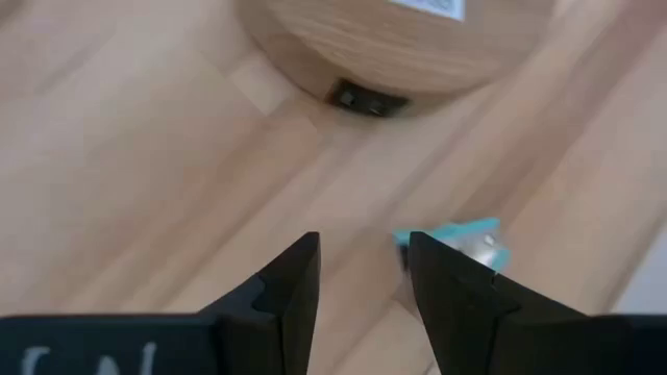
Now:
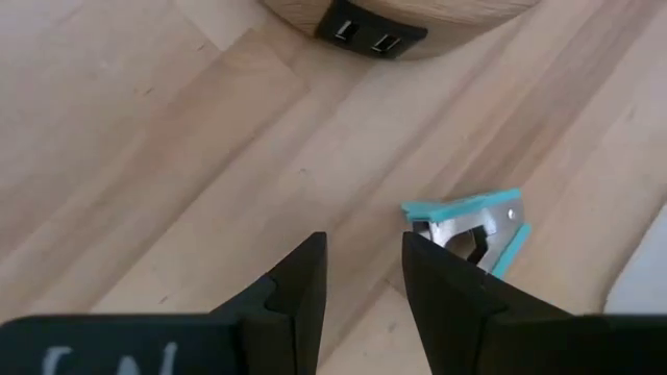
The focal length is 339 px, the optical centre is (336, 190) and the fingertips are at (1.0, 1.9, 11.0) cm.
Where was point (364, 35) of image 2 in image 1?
[361, 103]
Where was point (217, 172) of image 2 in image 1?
[257, 207]
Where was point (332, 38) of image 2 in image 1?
[342, 105]
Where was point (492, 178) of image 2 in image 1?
[490, 206]
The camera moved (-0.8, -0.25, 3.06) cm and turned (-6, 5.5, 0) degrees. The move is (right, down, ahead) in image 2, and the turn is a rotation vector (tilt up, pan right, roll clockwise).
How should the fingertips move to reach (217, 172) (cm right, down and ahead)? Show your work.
In image 1: (257, 207)
Lens distortion: small
Corrected for the turn = (257, 207) rotated by (6, -5.5, 0) degrees = (222, 171)
Parallax in x = 222 - 217 = 5 px, too small to triangulate
Depth ≈ 10.9 cm
Right of the camera = (x - centre x) * depth / focal length = (217 - 336) * 10.9 / 339 = -3.8 cm
Down from the camera = (y - centre y) * depth / focal length = (172 - 190) * 10.9 / 339 = -0.6 cm
Offset = (right, down, depth) - fingertips = (-3.8, -0.6, 10.9) - (1.0, 1.9, 11.0) = (-4.8, -2.5, -0.1) cm
Would the fingertips close on that exact spot? no
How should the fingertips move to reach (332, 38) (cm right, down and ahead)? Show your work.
In image 1: (342, 105)
Lens distortion: small
Corrected for the turn = (342, 105) rotated by (6, -5.5, 0) degrees = (309, 66)
Parallax in y = 66 - 38 = 28 px
Pixels from centre = 66 - 190 = -124 px
Depth = (focal length * move down - pixels from centre * move ahead) / parallax = (339 * (-0.25) - (-124) * 3.06) / 28 = (-84.75 - (-379.44)) / 28 = 294.69 / 28 = 10.5 cm
Right of the camera = (x - centre x) * depth / focal length = (332 - 336) * 10.5 / 339 = -0.1 cm
Down from the camera = (y - centre y) * depth / focal length = (38 - 190) * 10.5 / 339 = -4.7 cm
Offset = (right, down, depth) - fingertips = (-0.1, -4.7, 10.5) - (1.0, 1.9, 11.0) = (-1.1, -6.6, -0.5) cm
Would the fingertips close on that exact spot? no
